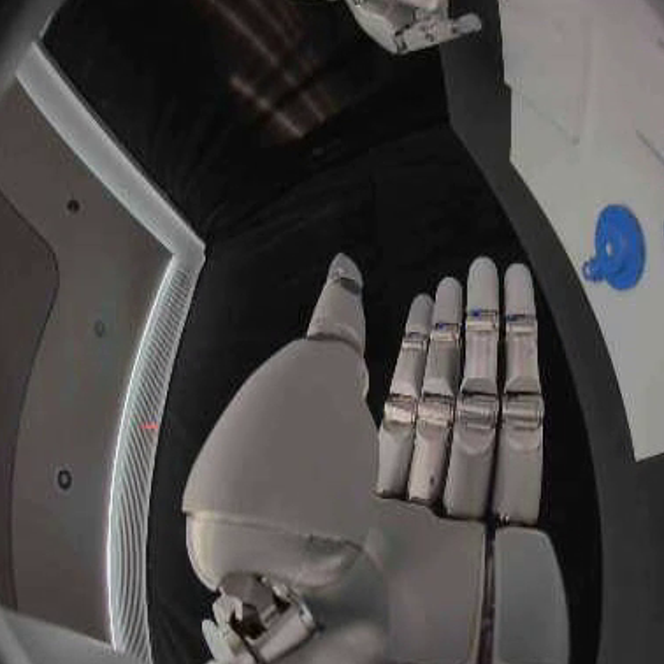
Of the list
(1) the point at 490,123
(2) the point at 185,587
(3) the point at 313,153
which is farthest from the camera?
(3) the point at 313,153

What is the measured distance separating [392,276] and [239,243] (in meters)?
1.069

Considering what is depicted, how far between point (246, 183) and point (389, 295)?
1193 mm

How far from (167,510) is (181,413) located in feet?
1.472

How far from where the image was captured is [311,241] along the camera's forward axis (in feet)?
3.533

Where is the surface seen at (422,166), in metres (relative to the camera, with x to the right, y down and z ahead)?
(0.381, -0.598, 0.928)

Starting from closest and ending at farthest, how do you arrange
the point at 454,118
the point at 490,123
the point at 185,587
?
the point at 490,123 < the point at 454,118 < the point at 185,587

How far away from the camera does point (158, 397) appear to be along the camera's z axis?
130.0 cm

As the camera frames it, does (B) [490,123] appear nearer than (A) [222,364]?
Yes

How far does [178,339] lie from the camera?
4.819ft

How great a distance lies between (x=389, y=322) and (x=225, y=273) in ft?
3.617

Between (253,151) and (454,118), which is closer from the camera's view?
(454,118)

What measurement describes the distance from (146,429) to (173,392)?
258mm

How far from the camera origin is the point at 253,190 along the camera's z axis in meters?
1.448

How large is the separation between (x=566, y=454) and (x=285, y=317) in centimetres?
98.5

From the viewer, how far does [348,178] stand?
112.9cm

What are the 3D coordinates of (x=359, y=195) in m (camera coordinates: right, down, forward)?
(0.115, -0.502, 1.040)

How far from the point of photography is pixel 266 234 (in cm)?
131.0

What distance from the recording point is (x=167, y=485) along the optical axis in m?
1.070

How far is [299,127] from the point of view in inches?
45.13

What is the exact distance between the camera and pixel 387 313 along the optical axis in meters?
0.758

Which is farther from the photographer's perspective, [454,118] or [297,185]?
[297,185]

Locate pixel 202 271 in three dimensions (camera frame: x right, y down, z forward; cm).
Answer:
(-94.5, -36.6, 162.3)
